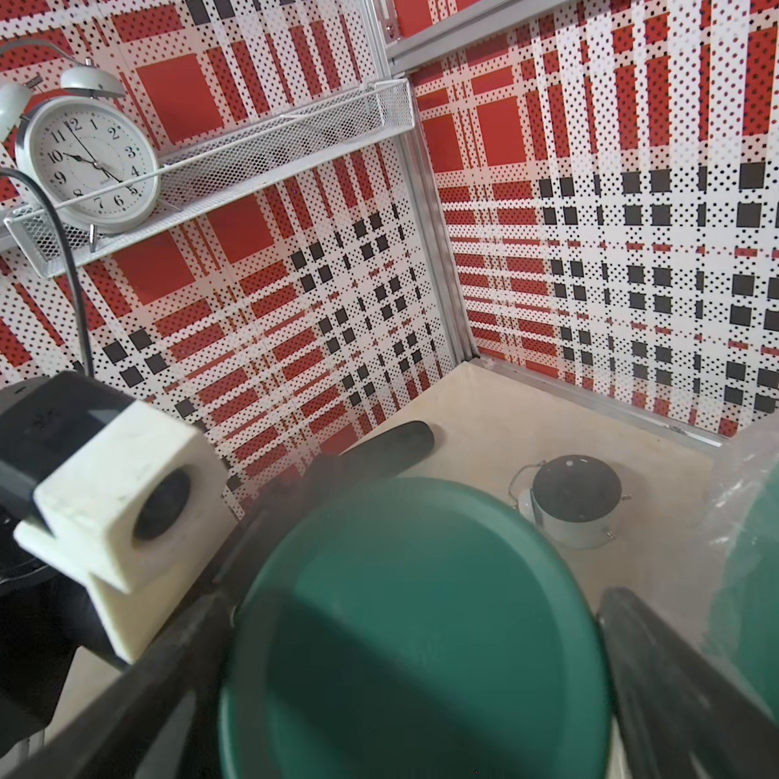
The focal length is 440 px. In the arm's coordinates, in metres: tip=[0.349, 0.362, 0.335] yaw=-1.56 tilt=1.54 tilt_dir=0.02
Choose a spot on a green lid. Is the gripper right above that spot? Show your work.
Green lid: pixel (417, 641)
Spot straight below the gripper: (412, 632)
Gap right in the image ~ 0.003 m
Gap up in the image ~ -0.006 m
Image right, in the arm's axes = (cos(yaw), sin(yaw)) = (cos(-1.56), sin(-1.56)) = (0.011, -1.000)
Image up, in the arm's axes = (-sin(yaw), cos(yaw)) = (1.000, 0.011)
Move = gap right * image right + gap up * image up = 0.003 * (0.011, -1.000) + (-0.006) * (1.000, 0.011) = (-0.006, -0.003) m
Target = tip + move = (0.349, 0.362) + (-0.006, -0.003) = (0.343, 0.359) m
Distance to move = sqrt((-0.006)**2 + (-0.003)**2) = 0.007 m
Lined up (within 0.02 m)? 0.007 < 0.02, so yes
